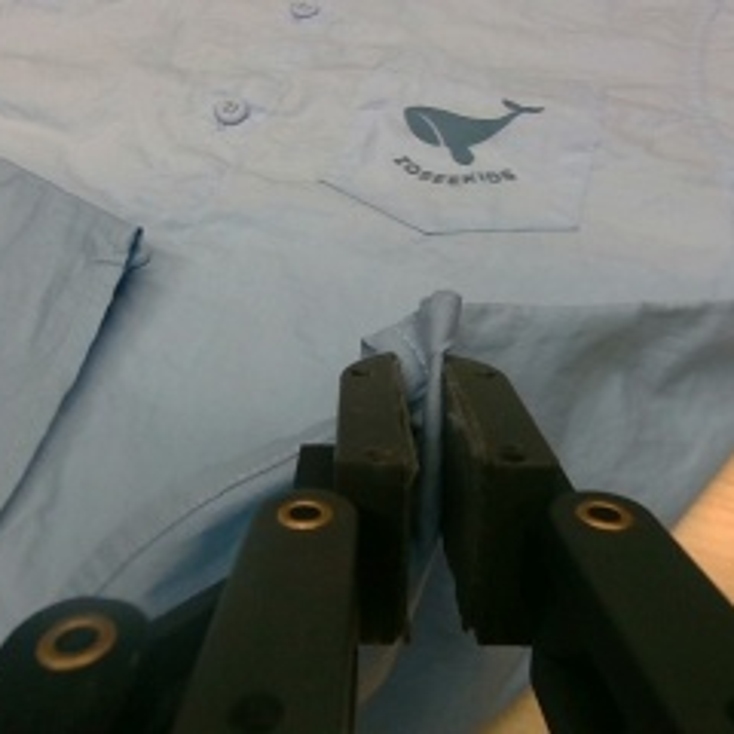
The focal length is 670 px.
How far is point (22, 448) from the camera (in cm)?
17.1
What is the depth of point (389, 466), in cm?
7.7
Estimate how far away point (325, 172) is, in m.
0.23
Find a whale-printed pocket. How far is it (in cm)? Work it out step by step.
Location: (466, 157)
Edges: (341, 153), (592, 160)
Size in the image = √((592 - 341)² + (160 - 153)²) = 251 px
True size ≈ 8.6 cm
Distance from the camera = focal length × true size / size in the image = 670 × 8.6 / 251 = 23.0 cm
